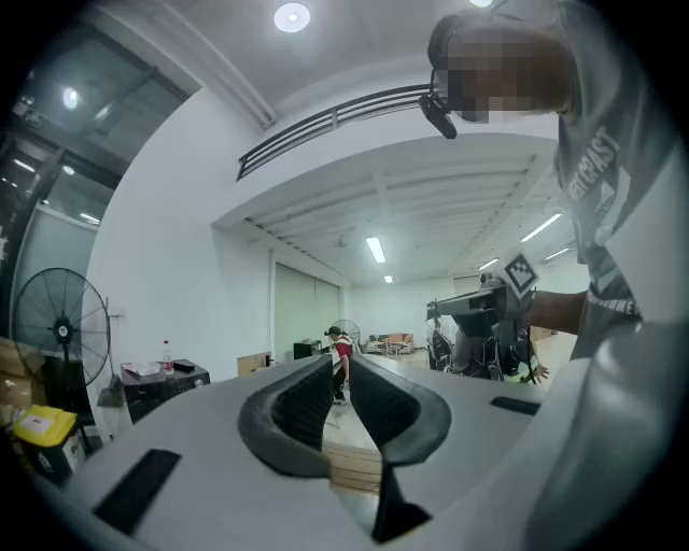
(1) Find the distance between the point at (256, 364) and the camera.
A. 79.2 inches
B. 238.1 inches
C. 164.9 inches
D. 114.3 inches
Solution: A. 79.2 inches
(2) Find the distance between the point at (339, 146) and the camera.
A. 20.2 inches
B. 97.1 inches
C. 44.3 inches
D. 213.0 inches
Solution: C. 44.3 inches
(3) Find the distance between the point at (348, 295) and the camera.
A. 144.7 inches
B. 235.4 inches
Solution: B. 235.4 inches
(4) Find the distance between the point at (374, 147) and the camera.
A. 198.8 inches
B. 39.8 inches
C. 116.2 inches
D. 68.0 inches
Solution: B. 39.8 inches
